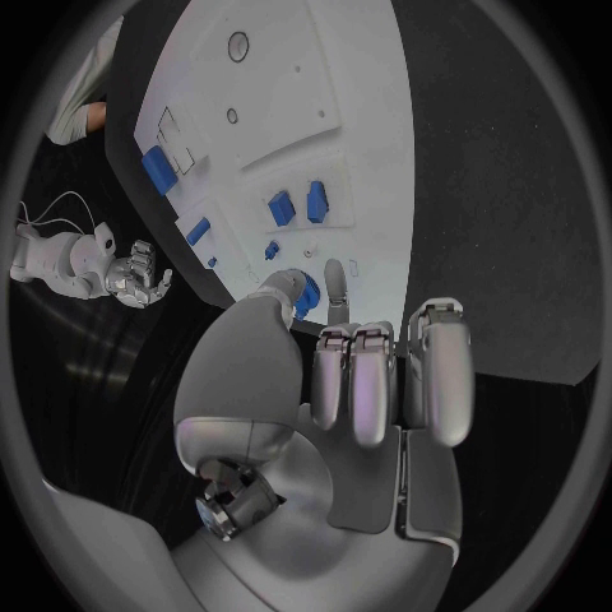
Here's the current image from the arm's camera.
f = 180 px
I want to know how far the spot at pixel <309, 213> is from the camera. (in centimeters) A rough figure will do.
around 13 cm
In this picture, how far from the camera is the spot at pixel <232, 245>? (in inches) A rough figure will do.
around 9 in
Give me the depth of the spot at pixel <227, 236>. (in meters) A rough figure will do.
around 0.22 m
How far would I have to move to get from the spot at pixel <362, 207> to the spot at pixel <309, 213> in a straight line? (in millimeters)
around 48 mm
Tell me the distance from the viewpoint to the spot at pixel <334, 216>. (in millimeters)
around 147 mm
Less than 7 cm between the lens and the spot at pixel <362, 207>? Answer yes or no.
no
